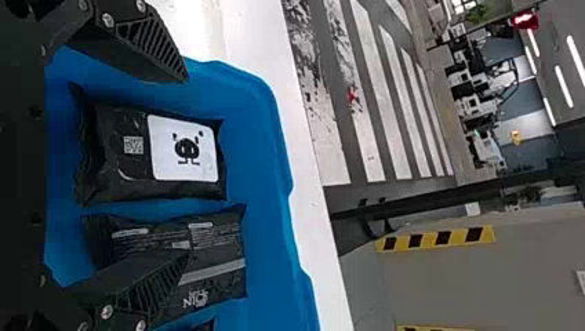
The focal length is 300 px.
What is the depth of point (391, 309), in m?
2.245
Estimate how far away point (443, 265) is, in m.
2.031
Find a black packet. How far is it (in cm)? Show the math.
Pixel: (153, 156)
Edge pixels: (81, 144), (216, 138)
Size in the image = sqrt((216 - 81)^2 + (144 - 138)^2) = 135 px
True size ≈ 11.4 cm
Depth = focal length * true size / size in the image = 300 * 11.4 / 135 = 25.3 cm
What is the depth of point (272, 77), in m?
0.461
